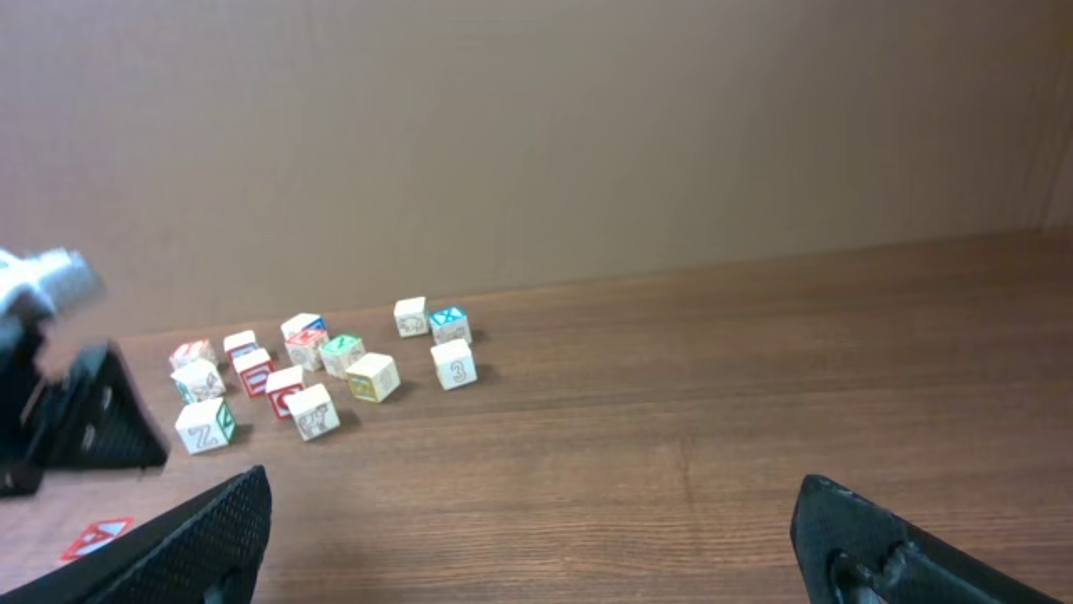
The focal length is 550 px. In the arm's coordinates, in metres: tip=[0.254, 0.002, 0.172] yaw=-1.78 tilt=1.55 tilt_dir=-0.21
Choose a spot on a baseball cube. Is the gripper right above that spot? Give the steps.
Baseball cube: pixel (371, 374)
Going straight down, the gripper lands: below the picture
Offset right in the picture ≈ -0.161 m
Offset up in the picture ≈ 0.315 m
Picture right, in the arm's axes = (cos(yaw), sin(yaw)) = (cos(-1.78), sin(-1.78)) = (-0.208, -0.978)
Picture up, in the arm's axes = (-sin(yaw), cos(yaw)) = (0.978, -0.208)
Move = offset right × picture right + offset up × picture up = -0.161 × (-0.208, -0.978) + 0.315 × (0.978, -0.208) = (0.342, 0.092) m
New position = tip + move = (0.254, 0.002) + (0.342, 0.092) = (0.596, 0.094) m
Distance to move = √(0.342² + 0.092²) = 0.354 m
Lined up (within 0.02 m)? 0.354 ≥ 0.02, so no
